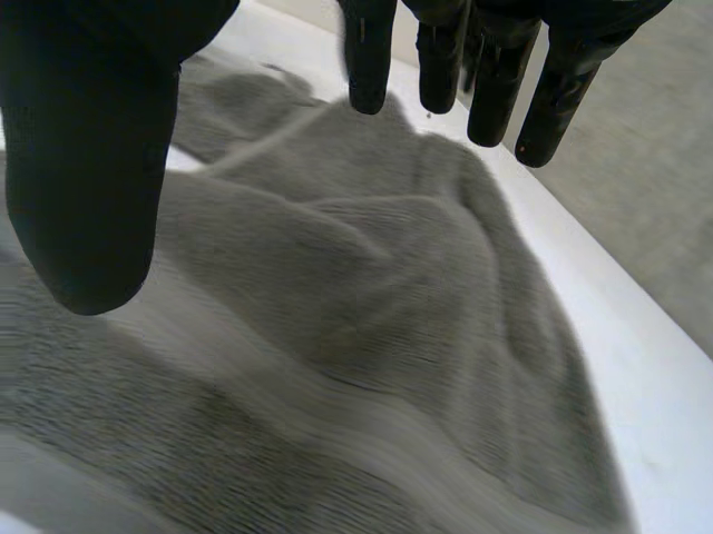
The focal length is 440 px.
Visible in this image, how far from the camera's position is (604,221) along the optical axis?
0.672m

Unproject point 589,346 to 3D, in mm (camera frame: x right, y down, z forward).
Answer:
(220, 77, 404)

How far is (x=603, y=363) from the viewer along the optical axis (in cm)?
39.6

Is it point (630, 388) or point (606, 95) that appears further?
point (606, 95)

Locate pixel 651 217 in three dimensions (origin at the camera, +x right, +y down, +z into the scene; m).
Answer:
(0.428, -0.066, 0.623)

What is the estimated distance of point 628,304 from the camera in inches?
21.57

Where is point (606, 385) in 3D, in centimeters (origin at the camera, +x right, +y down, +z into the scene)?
(21.6, 10.4, 37.1)

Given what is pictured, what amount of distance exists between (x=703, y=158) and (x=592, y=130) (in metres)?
0.159

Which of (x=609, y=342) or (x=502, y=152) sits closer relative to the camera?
(x=609, y=342)

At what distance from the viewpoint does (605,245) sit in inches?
26.35

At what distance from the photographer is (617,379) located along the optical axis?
0.388 m

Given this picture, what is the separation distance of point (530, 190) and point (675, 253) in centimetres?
21.2

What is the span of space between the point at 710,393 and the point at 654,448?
0.211 meters

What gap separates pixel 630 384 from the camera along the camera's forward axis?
0.394m

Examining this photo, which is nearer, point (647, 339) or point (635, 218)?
point (647, 339)

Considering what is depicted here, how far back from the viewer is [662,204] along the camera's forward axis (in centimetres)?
61.4

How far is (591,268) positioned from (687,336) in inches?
6.53

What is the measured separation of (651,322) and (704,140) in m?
0.257

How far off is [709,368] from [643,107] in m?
0.371

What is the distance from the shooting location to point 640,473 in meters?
0.311

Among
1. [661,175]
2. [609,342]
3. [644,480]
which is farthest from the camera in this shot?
[661,175]

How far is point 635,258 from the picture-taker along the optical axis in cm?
63.8

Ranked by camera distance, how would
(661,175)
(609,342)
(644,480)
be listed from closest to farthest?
1. (644,480)
2. (609,342)
3. (661,175)
